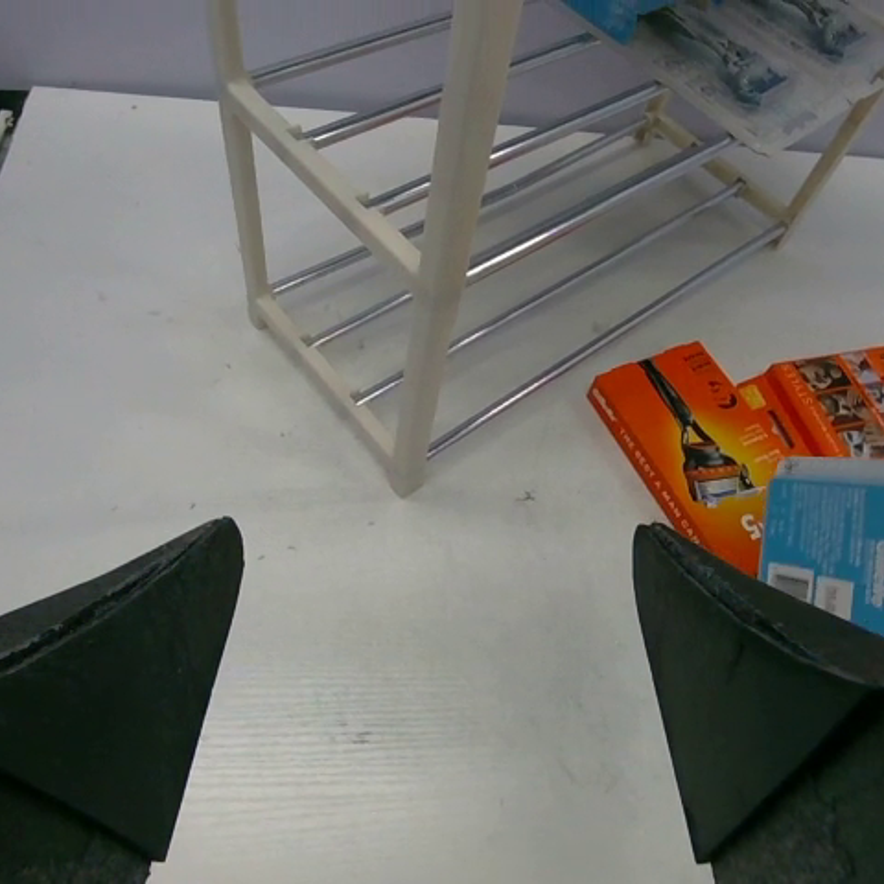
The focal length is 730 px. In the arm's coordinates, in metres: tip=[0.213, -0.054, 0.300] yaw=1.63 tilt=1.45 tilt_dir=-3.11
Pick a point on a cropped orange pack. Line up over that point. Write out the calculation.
Cropped orange pack: pixel (702, 437)
Where the gripper would land: (378, 760)
Offset right in the picture ≈ 0.210 m
Offset up in the picture ≈ 0.215 m
Picture right, in the arm's axes = (cos(yaw), sin(yaw)) = (cos(1.63), sin(1.63)) = (-0.059, 0.998)
Picture up, in the arm's axes = (-sin(yaw), cos(yaw)) = (-0.998, -0.059)
Move = offset right * picture right + offset up * picture up = 0.210 * (-0.059, 0.998) + 0.215 * (-0.998, -0.059) = (-0.227, 0.197) m
New position = tip + move = (0.213, -0.054) + (-0.227, 0.197) = (-0.014, 0.143) m
Length of the move = sqrt((-0.227)^2 + 0.197^2) = 0.301 m
Lined up before the move (within 0.02 m)? 0.301 >= 0.02, so no
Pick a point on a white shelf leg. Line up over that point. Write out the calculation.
White shelf leg: pixel (437, 308)
Where the gripper would land: (378, 760)
Offset right in the picture ≈ 0.006 m
Offset up in the picture ≈ 0.160 m
Picture right, in the arm's axes = (cos(yaw), sin(yaw)) = (cos(1.63), sin(1.63)) = (-0.059, 0.998)
Picture up, in the arm's axes = (-sin(yaw), cos(yaw)) = (-0.998, -0.059)
Move = offset right * picture right + offset up * picture up = 0.006 * (-0.059, 0.998) + 0.160 * (-0.998, -0.059) = (-0.160, -0.003) m
New position = tip + move = (0.213, -0.054) + (-0.160, -0.003) = (0.053, -0.057) m
Length of the move = sqrt((-0.160)^2 + (-0.003)^2) = 0.160 m
Lined up before the move (within 0.02 m)? 0.160 >= 0.02, so no
